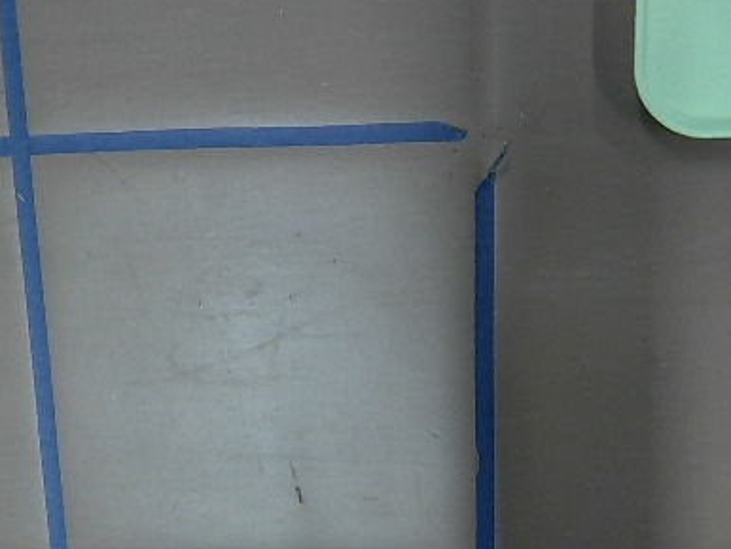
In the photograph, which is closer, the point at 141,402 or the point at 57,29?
the point at 57,29

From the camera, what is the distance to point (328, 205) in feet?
1.52

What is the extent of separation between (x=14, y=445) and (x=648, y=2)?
41.2 cm

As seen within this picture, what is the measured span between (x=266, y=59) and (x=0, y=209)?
0.16 m

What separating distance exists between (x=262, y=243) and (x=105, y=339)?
10.3 centimetres

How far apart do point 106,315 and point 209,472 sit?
10.3cm

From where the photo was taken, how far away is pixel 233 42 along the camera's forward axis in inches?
17.82

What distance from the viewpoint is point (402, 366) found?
47.3 cm

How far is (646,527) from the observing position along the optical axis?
47.7 cm

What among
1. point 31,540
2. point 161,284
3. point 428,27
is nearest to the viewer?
point 428,27

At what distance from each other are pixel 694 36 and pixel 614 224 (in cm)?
9.9

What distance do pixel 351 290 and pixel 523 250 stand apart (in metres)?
0.09

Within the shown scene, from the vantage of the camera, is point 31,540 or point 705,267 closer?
point 705,267

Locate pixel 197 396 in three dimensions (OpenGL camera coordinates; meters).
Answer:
(-0.091, -0.067, -0.486)

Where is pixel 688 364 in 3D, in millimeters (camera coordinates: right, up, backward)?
(170, -47, -460)

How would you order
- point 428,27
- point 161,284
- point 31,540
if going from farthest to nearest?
point 31,540, point 161,284, point 428,27

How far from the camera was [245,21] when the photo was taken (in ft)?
1.48

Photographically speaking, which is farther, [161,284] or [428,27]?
[161,284]

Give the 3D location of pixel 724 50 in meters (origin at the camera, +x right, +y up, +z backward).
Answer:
(0.176, 0.110, -0.430)

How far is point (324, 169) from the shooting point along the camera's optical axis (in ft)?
1.51

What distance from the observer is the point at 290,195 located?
46.3 cm

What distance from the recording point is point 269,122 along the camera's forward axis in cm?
45.8

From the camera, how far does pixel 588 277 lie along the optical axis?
1.499 feet
